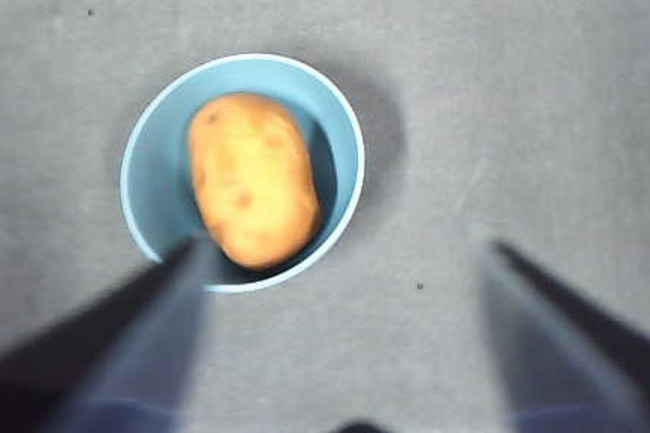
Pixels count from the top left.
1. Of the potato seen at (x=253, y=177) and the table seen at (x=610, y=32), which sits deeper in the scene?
My answer is the table.
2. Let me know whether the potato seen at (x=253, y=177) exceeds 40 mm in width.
Yes
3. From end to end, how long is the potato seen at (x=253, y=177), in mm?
I'd put the potato seen at (x=253, y=177) at 89 mm.
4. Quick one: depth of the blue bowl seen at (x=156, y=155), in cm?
The depth is 34.7 cm.
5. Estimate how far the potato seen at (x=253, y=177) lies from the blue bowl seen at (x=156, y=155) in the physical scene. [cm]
Straight line: 6.2 cm.
